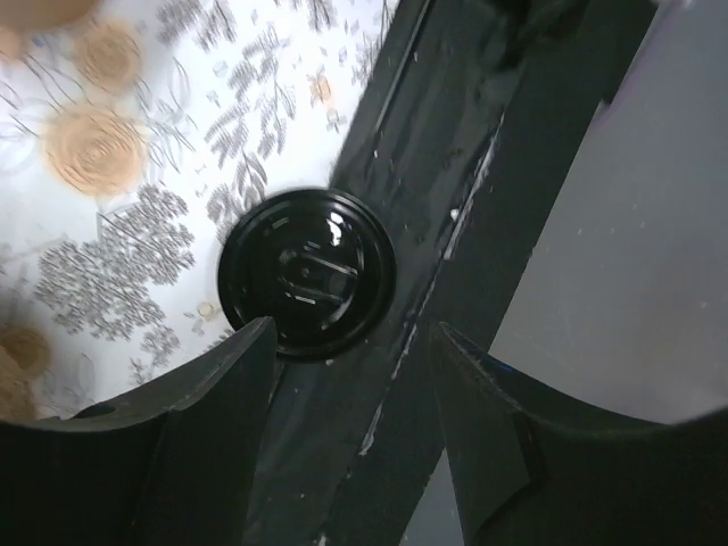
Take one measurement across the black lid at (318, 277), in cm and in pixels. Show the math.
Physical size ≈ 9.4 cm
Edge pixels: (235, 228), (382, 314)
Apparent size = √((382 - 235)² + (314 - 228)²) = 170 px
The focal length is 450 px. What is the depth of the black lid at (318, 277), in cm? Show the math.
Depth = focal length × physical size / apparent size = 450 × 9.4 / 170 = 24.9 cm
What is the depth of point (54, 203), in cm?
20.5
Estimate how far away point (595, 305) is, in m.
0.300
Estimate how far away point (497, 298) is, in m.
0.278
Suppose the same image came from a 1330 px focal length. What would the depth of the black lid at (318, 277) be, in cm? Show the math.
Depth = focal length × physical size / apparent size = 1330 × 9.4 / 170 = 73.5 cm
